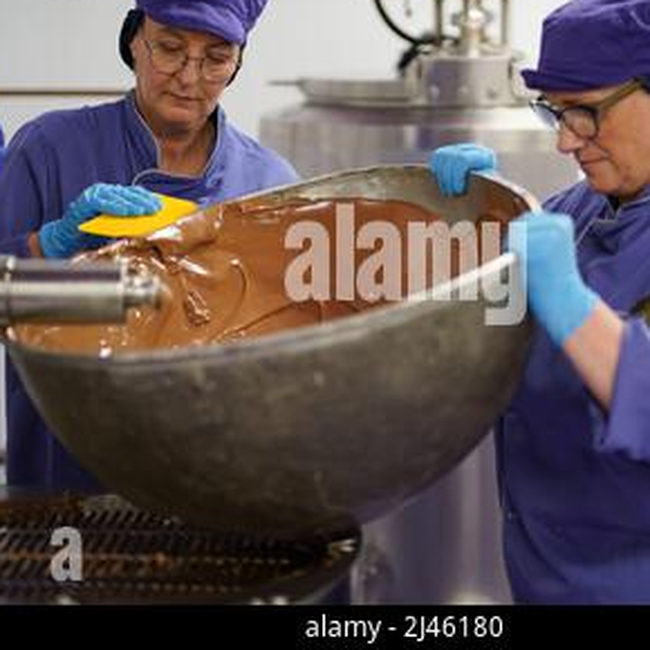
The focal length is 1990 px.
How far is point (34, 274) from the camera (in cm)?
250.3
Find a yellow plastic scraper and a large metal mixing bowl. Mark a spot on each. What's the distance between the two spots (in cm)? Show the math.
Yellow plastic scraper: at (140, 223), depth: about 300.1 cm
Large metal mixing bowl: at (301, 395), depth: about 236.0 cm
Offset across the image: about 35.9 cm
Depth offset = 300.1 - 236.0 = 64.1 cm
Straight-line distance = sqrt(offset across the image^2 + depth offset^2) = sqrt(35.9^2 + 64.1^2) = 73.5 cm
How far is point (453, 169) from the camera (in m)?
2.979
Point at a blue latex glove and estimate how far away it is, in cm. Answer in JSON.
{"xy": [552, 272], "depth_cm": 255.8}
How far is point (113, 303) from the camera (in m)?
2.471
